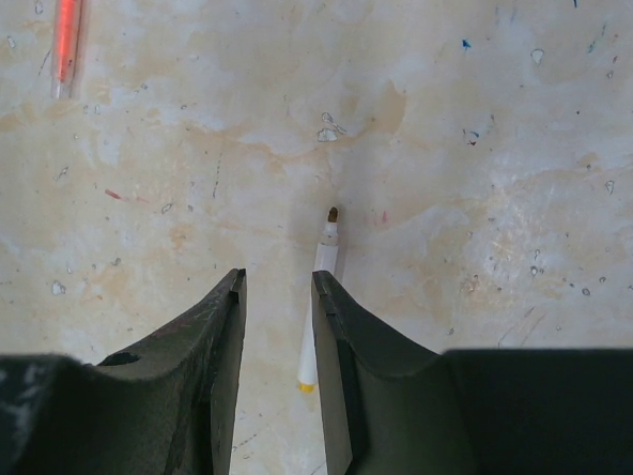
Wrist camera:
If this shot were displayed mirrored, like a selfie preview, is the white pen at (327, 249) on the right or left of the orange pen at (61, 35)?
left

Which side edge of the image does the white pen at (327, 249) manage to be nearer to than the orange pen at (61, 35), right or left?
right

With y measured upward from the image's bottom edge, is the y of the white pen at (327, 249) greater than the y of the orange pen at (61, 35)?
no

